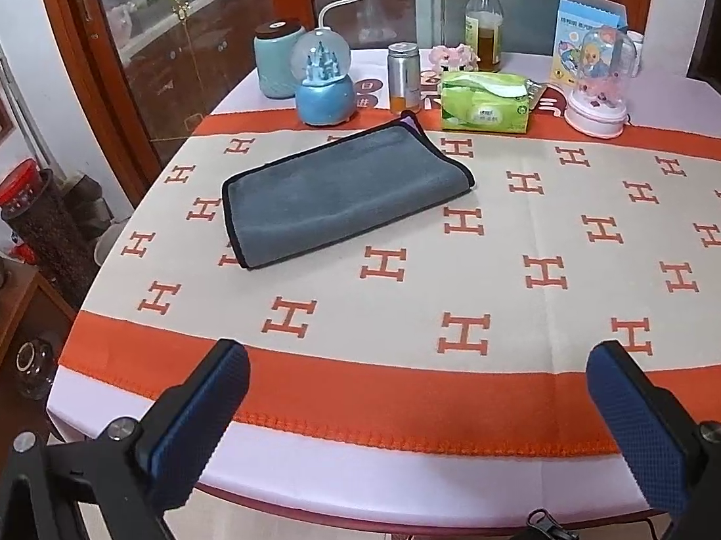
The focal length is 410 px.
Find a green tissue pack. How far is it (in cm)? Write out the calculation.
Location: (476, 100)
Opposite edges: (440, 99), (534, 104)
Size in pixels = sqrt((534 - 440)^2 + (104 - 99)^2) = 94 px
Physical size ≈ 14.2 cm
Depth = focal length * physical size / size in pixels = 410 * 14.2 / 94 = 61.9 cm
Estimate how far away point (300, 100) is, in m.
0.614
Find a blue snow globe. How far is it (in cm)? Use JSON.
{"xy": [326, 100], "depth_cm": 60.2}
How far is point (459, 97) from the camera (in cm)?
58.1
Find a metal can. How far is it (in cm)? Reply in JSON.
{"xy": [403, 56], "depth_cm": 59.1}
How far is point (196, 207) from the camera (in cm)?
51.6
